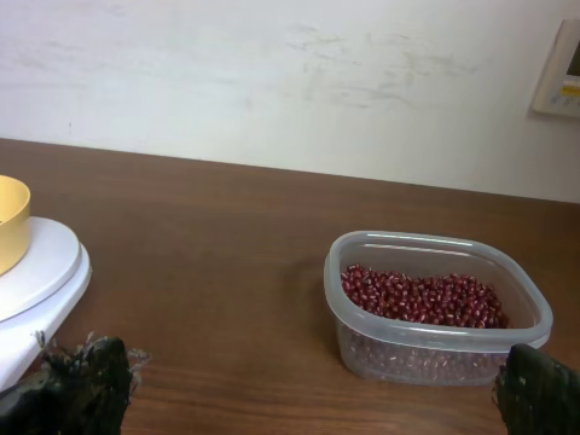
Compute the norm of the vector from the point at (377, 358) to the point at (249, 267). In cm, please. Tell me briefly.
Roughly 17 cm.
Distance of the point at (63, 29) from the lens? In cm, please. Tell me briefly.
Estimated at 55 cm.
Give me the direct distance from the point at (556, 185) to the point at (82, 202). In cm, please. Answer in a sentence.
They're about 70 cm apart.
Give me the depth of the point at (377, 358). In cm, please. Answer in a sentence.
Its depth is about 27 cm.
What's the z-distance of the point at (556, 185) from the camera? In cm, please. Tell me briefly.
Depth: 61 cm.
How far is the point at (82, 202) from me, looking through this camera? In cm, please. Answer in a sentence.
Its depth is about 49 cm.
